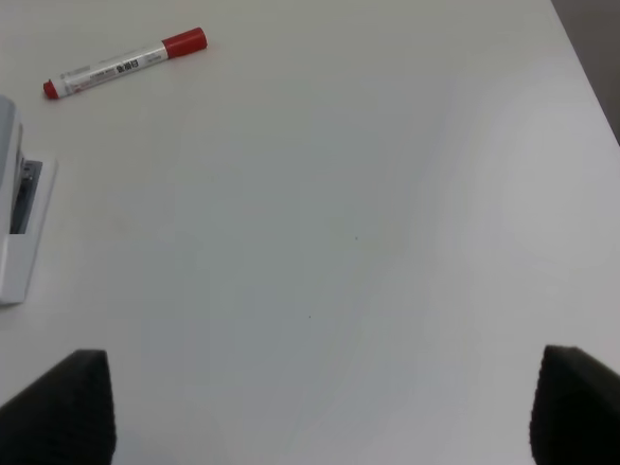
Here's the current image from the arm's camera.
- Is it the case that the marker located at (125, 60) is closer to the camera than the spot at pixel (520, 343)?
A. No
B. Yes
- A.
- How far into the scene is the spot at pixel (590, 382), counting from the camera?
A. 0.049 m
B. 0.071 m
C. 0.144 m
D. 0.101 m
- D.
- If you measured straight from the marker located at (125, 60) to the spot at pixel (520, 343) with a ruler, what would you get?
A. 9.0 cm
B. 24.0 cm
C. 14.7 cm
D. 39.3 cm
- D.
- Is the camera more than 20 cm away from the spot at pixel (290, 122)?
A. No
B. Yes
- B.
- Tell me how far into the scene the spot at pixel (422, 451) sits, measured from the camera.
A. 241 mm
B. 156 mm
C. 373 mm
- C.
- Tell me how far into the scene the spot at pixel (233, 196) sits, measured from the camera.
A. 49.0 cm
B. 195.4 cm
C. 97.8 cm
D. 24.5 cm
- A.
